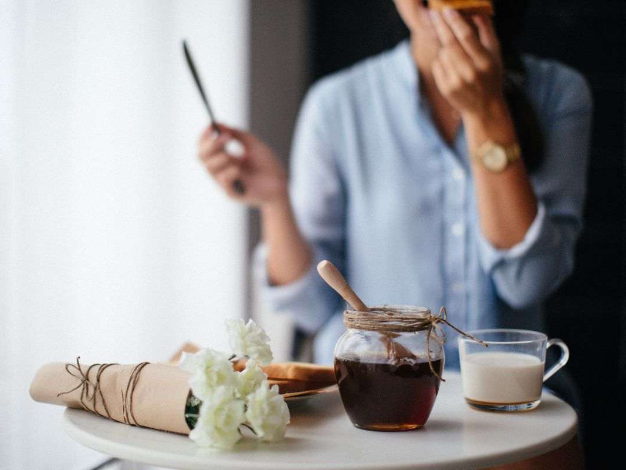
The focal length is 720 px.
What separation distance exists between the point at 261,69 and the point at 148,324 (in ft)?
3.93

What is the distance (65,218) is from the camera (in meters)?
1.05

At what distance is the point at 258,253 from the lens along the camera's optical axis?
1.44m

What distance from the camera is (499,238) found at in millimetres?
1177

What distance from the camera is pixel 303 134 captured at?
4.88 ft

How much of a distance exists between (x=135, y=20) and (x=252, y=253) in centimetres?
107

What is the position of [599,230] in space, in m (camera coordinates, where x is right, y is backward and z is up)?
(1.16, -2.93, 0.02)

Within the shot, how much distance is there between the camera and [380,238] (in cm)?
137

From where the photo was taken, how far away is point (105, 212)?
1.21 m

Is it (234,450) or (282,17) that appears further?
(282,17)

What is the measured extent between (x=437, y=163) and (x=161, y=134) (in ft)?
1.98

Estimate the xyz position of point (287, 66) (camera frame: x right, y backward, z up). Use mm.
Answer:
(-94, -2637, 617)

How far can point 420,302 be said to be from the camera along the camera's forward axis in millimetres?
1347

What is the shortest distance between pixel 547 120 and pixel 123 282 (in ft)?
2.75

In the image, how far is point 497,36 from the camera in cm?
130

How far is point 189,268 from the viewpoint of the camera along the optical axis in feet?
5.88

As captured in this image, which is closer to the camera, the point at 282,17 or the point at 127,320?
the point at 127,320

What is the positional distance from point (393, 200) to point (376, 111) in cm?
21

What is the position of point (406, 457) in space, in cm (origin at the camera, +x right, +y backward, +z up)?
(7, -56, -17)

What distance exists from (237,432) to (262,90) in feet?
6.38

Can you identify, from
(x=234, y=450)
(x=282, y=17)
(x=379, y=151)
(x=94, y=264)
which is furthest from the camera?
(x=282, y=17)

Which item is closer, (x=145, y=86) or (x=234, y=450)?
(x=234, y=450)

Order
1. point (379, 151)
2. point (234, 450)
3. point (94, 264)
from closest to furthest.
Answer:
point (234, 450) < point (94, 264) < point (379, 151)
